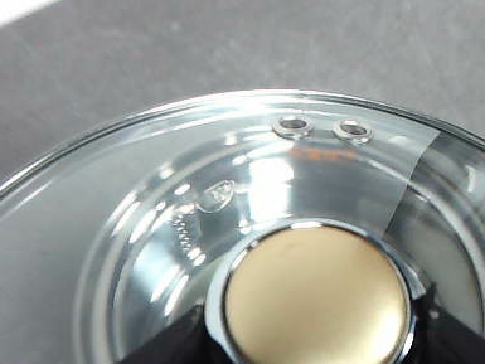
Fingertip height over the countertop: 0.292 metres.
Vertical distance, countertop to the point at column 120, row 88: 0.000 metres.
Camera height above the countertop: 0.417 metres.
